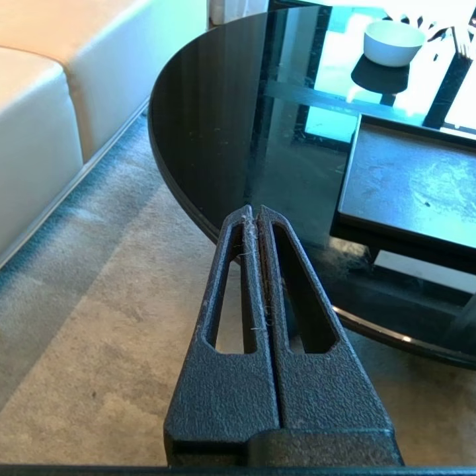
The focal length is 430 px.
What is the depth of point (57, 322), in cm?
91.4
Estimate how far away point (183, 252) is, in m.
1.064
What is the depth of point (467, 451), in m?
0.766
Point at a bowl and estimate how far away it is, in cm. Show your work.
Position in the image: (395, 40)
Opposite edges: (364, 34), (417, 52)
Size in the image = sqrt((417 - 364)^2 + (52 - 34)^2) = 56 px
Actual size ≈ 10.5 cm
Depth = focal length * actual size / size in the image = 430 * 10.5 / 56 = 80.6 cm
